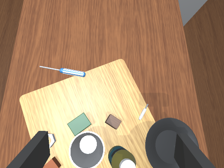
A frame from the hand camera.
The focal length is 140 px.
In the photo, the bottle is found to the right of the gripper.
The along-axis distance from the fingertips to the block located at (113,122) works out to 24 cm.
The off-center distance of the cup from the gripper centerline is 7 cm to the left.
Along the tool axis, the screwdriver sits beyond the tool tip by 31 cm.
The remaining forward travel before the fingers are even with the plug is 28 cm.
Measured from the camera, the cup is 38 cm away.
